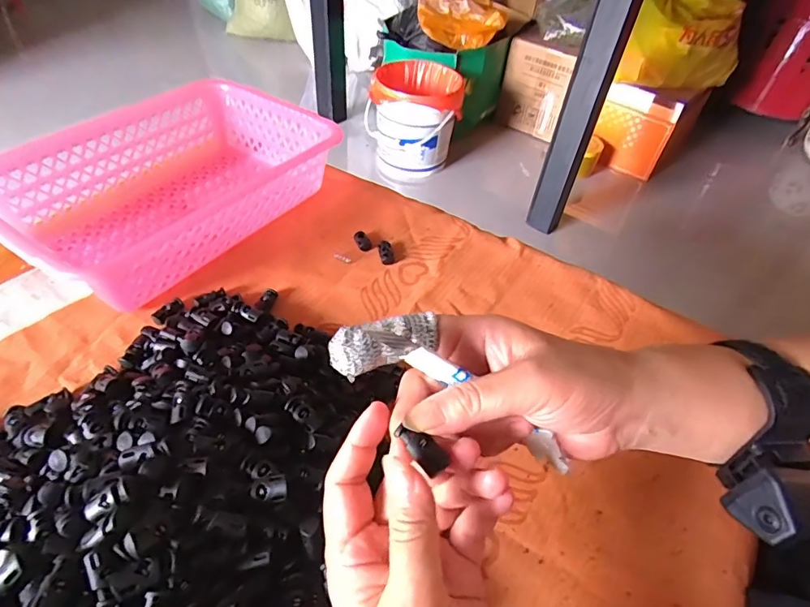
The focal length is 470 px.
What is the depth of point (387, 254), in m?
0.478
